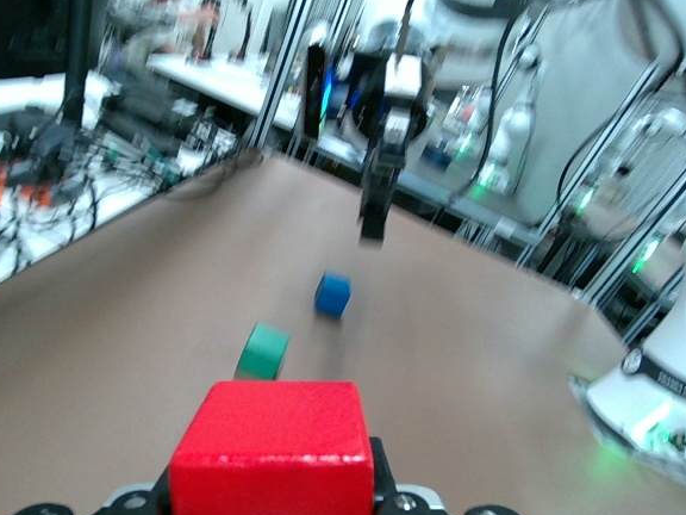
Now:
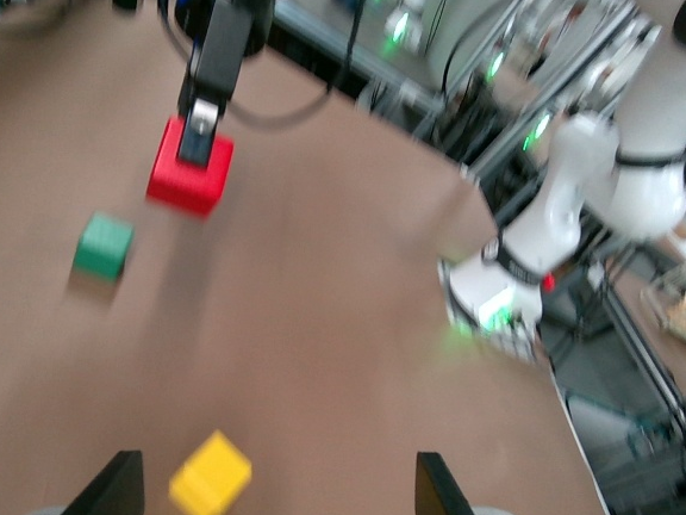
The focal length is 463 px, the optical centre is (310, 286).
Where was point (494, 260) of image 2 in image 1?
[638, 373]
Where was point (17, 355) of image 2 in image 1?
hidden
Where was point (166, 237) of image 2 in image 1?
[310, 348]
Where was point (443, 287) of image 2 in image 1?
[581, 405]
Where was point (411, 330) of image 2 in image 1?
[557, 446]
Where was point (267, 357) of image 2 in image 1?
[414, 461]
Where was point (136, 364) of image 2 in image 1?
hidden
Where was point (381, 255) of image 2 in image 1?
[509, 370]
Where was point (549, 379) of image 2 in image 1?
out of view
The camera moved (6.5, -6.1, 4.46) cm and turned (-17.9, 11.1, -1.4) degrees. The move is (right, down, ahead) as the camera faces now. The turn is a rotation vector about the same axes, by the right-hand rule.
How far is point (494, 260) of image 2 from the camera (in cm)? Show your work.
Same point in image 1: (638, 373)
Lens distortion: small
With the camera's turn undone = (638, 373) rotated by (17.9, -11.1, 1.4) degrees = (515, 231)
Parallax in y = 231 - 260 = -29 px
Pixels from centre = 231 - 286 = -55 px
Depth = (focal length * move down - pixels from centre * move ahead) / parallax = (463 * (-6.1) - (-55) * 4.46) / (-29) = (-2824.3 - (-245.3)) / (-29) = -2579 / (-29) = 88.9 cm
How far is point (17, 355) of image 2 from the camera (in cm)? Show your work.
Same point in image 1: hidden, so can't triangulate
Depth ~ 44.8 cm
